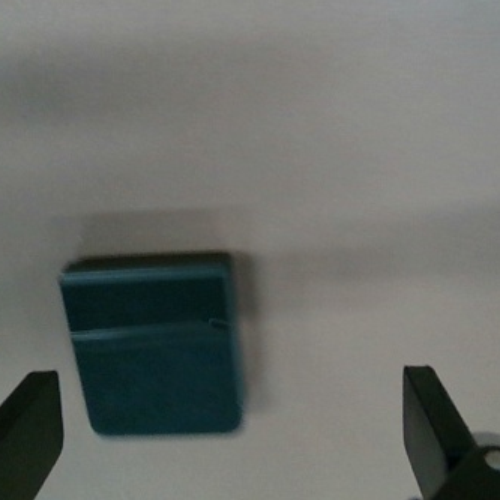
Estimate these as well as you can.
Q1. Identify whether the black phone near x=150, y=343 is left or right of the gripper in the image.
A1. Left, that's it.

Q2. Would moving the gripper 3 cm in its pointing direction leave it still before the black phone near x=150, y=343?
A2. Yes.

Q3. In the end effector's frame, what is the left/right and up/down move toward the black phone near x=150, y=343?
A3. It's 3.8 cm to the left and 2.2 cm down in the gripper's frame.

